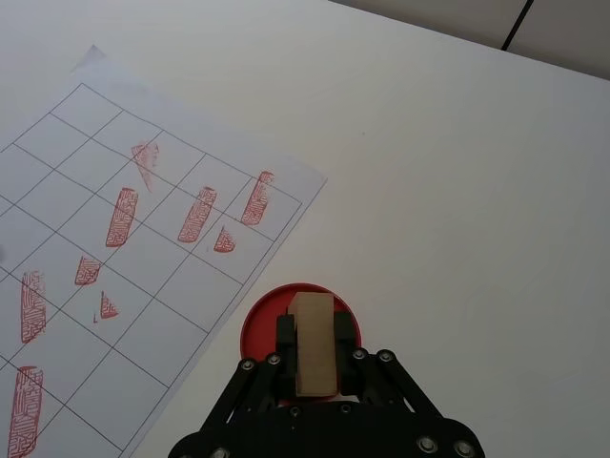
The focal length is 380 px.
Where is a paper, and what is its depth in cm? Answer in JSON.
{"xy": [145, 214], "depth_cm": 23.3}
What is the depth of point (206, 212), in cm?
23.5
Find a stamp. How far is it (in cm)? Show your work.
Position in the image: (124, 214)
Opposite edges: (114, 246), (130, 188)
Span in the image = sqrt((130 - 114)**2 + (246 - 188)**2) = 60 px
True span ~ 3.9 cm
Distance from the camera = focal length * true span / span in the image = 380 * 3.9 / 60 = 24.7 cm
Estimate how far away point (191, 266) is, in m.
0.221
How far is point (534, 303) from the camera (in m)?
0.214
